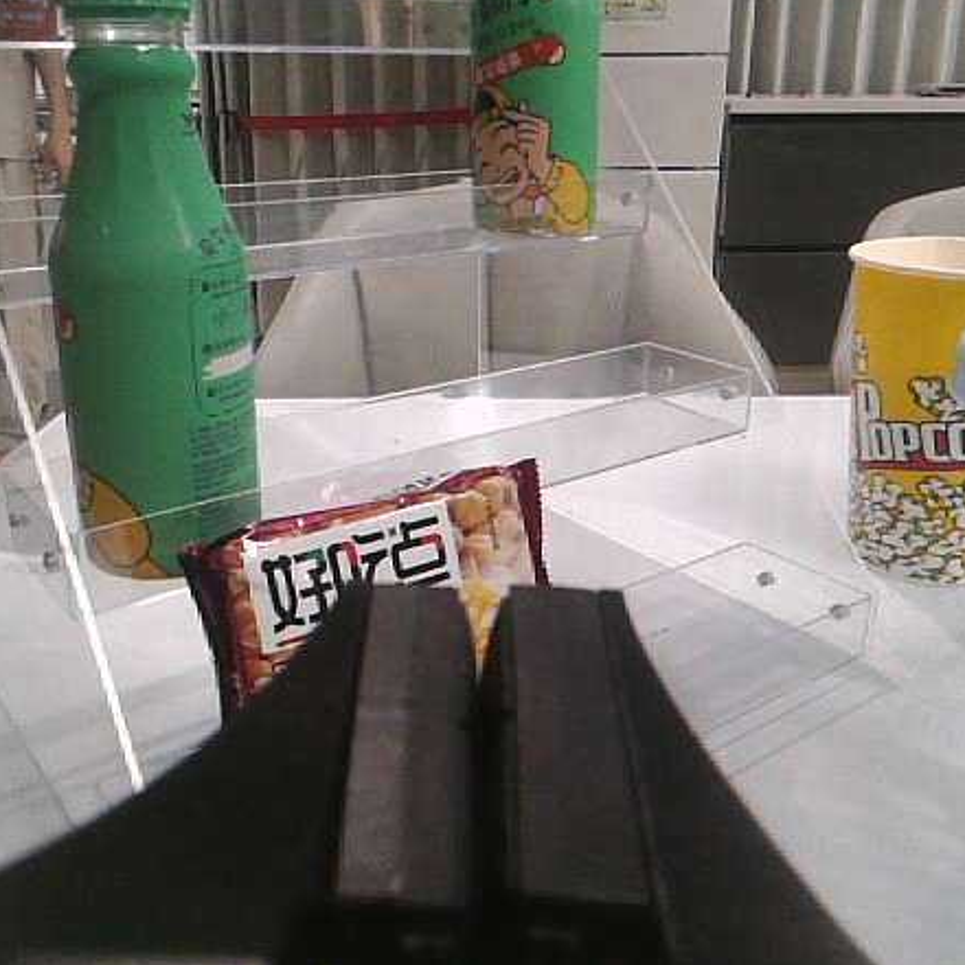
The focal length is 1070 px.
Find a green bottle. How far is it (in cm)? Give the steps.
Pixel: (152, 294)
Opposite edges: (49, 277), (245, 256)
Span in pixels = √((245 − 49)² + (277 − 256)²) = 197 px
Actual span ≈ 6.4 cm
Distance = focal length × actual span ÷ span in pixels = 1070 × 6.4 ÷ 197 = 34.8 cm
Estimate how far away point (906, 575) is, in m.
0.606
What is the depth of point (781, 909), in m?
0.070
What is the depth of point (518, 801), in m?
0.079
